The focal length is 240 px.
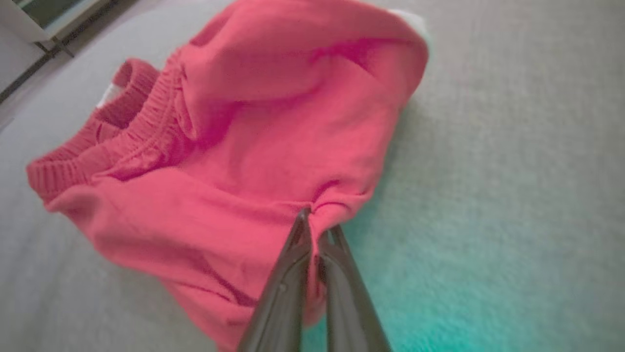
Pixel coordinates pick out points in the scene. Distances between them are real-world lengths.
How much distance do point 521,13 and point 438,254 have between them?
198mm

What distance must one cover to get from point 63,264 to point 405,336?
23.2 cm

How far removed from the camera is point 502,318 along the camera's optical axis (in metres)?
0.088

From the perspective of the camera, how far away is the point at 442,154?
0.402 ft

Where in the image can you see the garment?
[244, 146]

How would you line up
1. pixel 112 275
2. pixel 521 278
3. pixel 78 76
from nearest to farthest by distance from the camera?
pixel 521 278
pixel 112 275
pixel 78 76

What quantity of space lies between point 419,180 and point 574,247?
0.065 meters

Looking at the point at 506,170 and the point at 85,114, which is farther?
the point at 85,114

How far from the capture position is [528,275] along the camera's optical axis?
91 mm

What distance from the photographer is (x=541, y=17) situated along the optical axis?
0.159m

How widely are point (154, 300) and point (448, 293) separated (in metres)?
0.150

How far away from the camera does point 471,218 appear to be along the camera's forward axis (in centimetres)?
10.5

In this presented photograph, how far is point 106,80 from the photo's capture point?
0.288 meters

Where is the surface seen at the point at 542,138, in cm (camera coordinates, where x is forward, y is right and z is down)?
(11.3, 11.2, -2.8)

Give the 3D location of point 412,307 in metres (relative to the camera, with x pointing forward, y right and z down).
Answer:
(0.097, 0.041, 0.046)

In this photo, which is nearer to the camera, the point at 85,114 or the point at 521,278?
the point at 521,278

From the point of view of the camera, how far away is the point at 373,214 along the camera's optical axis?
118 millimetres

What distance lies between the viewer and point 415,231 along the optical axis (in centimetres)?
10.9
